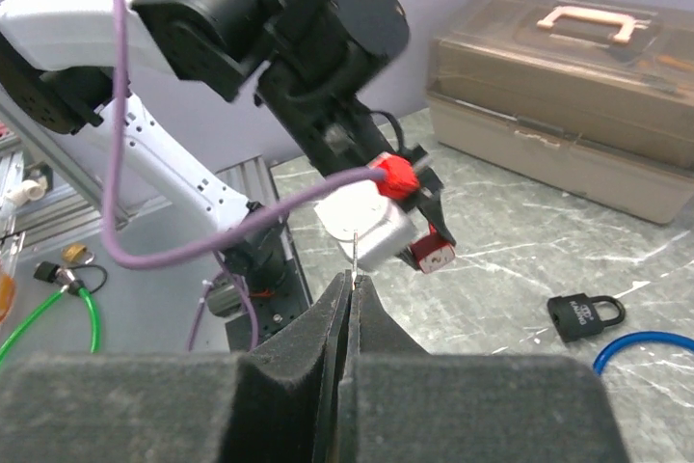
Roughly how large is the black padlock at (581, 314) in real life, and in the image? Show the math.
True size: about 9.3 cm
Edge pixels: (553, 322), (621, 303)
Size in pixels = sqrt((621 - 553)^2 + (322 - 303)^2) = 71 px
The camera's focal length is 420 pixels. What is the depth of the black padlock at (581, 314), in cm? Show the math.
Depth = focal length * true size / size in pixels = 420 * 9.3 / 71 = 55.0 cm
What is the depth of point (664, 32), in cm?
53.3
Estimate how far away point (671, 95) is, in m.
0.480
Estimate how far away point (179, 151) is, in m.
0.487
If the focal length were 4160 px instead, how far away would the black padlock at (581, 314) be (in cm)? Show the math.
Depth = focal length * true size / size in pixels = 4160 * 9.3 / 71 = 544.9 cm
